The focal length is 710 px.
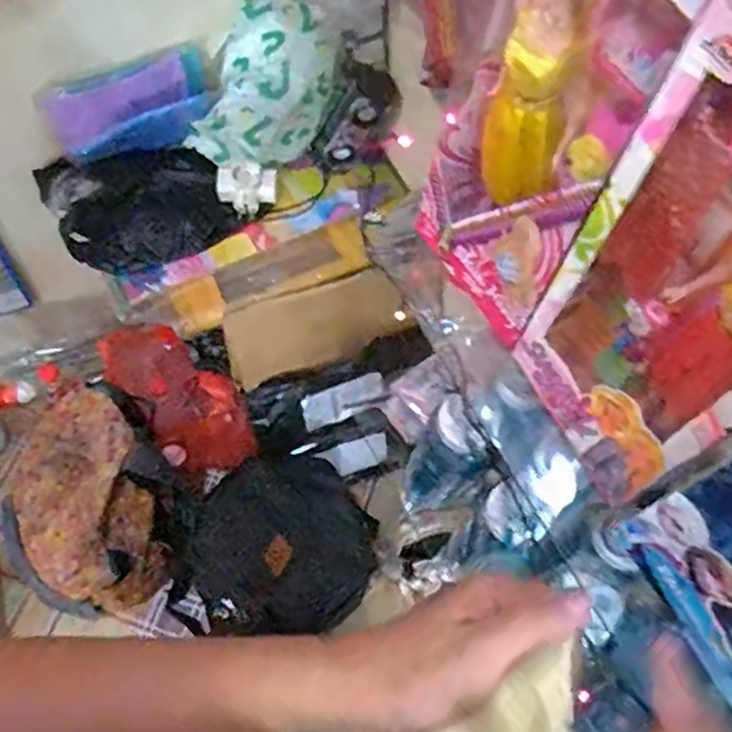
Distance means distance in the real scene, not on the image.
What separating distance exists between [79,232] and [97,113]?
180 mm

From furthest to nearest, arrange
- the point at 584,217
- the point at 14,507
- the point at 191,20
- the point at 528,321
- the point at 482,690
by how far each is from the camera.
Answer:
the point at 14,507
the point at 191,20
the point at 528,321
the point at 584,217
the point at 482,690

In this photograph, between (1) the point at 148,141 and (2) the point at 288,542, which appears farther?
(2) the point at 288,542

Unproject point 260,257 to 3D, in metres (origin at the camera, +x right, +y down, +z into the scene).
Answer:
(-0.165, -0.170, 1.102)

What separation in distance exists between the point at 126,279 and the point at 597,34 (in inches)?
33.31

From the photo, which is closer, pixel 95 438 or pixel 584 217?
pixel 584 217

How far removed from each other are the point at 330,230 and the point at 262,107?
21.8 cm

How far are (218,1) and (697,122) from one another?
0.979 m

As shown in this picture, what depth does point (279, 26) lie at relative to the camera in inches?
40.03

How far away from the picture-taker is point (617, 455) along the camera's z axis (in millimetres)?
485

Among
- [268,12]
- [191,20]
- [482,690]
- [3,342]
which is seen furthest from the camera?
[3,342]

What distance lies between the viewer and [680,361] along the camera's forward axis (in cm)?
41.8

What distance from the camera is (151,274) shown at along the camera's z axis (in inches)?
41.66

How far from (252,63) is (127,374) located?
0.586m

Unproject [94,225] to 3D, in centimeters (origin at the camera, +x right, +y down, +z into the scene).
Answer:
(-41.6, -21.6, 107.6)

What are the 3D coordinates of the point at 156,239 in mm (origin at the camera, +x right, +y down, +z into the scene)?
(-329, -199, 1103)

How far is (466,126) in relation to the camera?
0.526 m

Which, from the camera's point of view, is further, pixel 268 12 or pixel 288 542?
pixel 288 542

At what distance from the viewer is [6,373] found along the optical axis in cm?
151.1

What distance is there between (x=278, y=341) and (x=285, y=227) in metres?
0.181

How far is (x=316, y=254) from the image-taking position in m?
1.111

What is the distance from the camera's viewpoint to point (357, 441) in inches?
53.44

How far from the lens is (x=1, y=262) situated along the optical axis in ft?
4.207
